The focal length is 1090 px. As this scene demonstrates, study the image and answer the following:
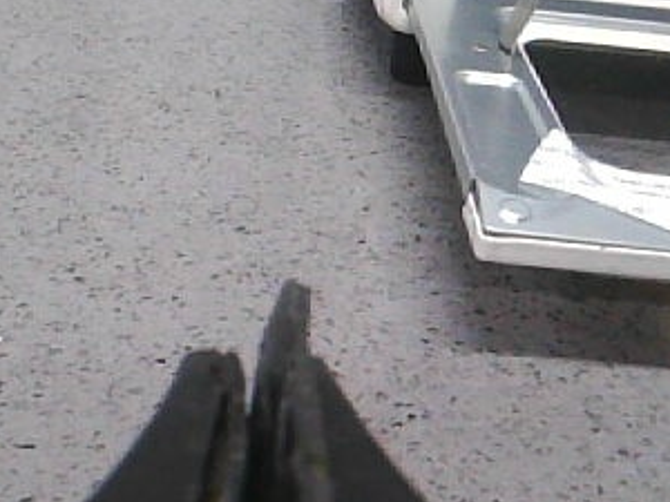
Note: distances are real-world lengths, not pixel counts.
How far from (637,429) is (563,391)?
0.057ft

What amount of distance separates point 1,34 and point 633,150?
23.1cm

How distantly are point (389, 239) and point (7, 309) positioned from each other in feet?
0.347

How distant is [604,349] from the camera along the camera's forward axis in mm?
269

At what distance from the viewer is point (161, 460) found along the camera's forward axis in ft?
0.305

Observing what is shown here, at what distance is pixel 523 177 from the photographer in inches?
10.22

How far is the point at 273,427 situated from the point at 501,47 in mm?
249

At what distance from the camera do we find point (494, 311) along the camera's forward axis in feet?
0.910

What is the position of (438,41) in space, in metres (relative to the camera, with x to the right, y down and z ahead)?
(0.032, -0.064, 0.334)

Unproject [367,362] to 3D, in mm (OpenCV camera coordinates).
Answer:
(7, 25, 251)

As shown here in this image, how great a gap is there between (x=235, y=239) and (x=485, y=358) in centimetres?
7.5

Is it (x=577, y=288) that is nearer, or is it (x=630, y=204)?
(x=630, y=204)

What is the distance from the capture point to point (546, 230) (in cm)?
24.1

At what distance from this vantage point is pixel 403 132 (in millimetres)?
366

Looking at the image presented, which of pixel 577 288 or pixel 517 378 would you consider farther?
pixel 577 288

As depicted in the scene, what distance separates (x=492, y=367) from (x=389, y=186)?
8.9cm

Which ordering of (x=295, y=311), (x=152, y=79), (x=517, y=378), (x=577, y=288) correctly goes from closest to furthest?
(x=295, y=311) < (x=517, y=378) < (x=577, y=288) < (x=152, y=79)

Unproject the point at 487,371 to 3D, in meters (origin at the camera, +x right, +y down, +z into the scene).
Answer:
(0.035, 0.027, 0.255)

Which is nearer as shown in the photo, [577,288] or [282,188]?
[577,288]

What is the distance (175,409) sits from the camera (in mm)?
105

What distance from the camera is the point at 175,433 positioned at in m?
0.099

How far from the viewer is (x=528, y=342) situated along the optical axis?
0.267 m

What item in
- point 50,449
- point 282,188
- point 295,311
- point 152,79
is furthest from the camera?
point 152,79
